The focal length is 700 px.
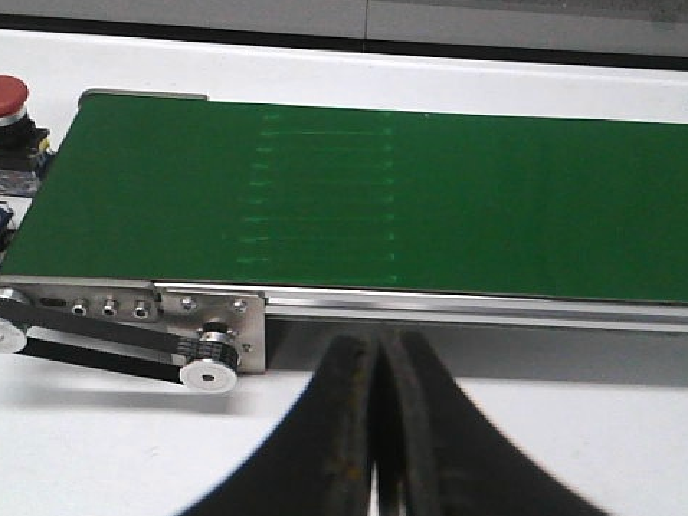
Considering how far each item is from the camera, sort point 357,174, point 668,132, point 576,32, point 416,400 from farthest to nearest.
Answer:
point 576,32 > point 668,132 > point 357,174 > point 416,400

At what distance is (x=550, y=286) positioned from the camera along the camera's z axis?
1.142ft

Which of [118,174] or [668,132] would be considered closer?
[118,174]

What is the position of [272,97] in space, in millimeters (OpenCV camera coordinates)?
(-57, -130, 564)

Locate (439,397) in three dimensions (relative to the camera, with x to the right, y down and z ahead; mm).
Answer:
(13, 18, 94)

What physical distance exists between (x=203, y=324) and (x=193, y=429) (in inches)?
2.21

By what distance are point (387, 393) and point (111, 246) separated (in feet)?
0.92

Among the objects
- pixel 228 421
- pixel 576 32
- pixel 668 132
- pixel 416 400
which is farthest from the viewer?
pixel 576 32

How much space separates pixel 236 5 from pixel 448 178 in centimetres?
29.6

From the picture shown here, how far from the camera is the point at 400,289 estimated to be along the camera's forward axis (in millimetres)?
345

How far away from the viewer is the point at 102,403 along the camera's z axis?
0.38 meters

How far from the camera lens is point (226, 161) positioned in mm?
404

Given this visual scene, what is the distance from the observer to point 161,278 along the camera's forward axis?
34.5cm

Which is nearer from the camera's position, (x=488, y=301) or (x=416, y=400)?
(x=416, y=400)

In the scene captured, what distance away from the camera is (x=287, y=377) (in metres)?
0.39

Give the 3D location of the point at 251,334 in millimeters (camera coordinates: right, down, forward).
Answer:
(-47, 39, 364)

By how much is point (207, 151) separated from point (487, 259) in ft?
0.56

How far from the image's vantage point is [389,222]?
37.5 centimetres

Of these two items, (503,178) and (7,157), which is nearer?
(503,178)

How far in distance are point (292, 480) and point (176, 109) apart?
389mm

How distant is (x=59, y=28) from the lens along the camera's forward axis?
61.6cm

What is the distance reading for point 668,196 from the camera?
394 millimetres

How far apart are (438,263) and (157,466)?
0.17 meters
